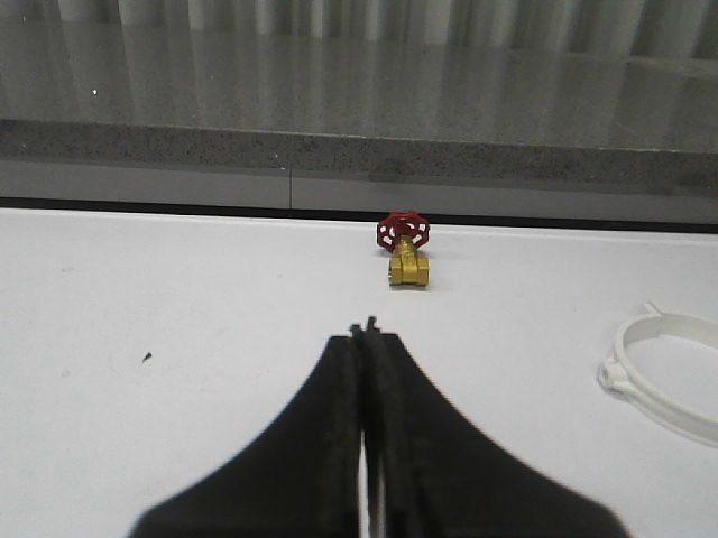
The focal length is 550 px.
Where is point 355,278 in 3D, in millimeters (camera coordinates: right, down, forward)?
(-4, 31, 497)

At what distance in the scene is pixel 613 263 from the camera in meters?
0.545

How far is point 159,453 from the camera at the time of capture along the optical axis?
31.9 centimetres

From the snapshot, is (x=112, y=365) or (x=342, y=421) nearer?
(x=342, y=421)

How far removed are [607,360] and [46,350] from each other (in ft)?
1.308

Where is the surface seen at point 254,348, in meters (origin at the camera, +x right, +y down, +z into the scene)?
(-0.078, 0.077, 0.406)

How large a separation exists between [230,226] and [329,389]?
493mm

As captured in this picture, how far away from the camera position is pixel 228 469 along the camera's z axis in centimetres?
6.9

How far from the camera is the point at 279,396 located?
0.364 metres

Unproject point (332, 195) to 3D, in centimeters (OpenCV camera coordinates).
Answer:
(-2.9, -5.2, 58.8)

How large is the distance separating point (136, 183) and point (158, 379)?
0.273m

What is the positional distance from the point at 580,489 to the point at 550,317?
0.560 ft

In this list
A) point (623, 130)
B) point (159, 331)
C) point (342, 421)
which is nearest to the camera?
point (342, 421)

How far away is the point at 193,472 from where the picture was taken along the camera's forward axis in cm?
30.9

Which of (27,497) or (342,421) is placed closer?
(342,421)

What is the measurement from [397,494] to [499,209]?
555mm

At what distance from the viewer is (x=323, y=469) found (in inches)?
2.74

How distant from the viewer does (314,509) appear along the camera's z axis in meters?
0.059

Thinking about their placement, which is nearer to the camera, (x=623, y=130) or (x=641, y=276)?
(x=641, y=276)

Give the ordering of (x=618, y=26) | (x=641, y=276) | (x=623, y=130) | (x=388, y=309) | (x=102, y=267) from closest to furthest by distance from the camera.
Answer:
(x=388, y=309) < (x=102, y=267) < (x=641, y=276) < (x=623, y=130) < (x=618, y=26)

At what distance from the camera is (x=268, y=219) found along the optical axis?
591mm

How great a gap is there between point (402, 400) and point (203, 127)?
499mm

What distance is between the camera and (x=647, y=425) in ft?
1.179
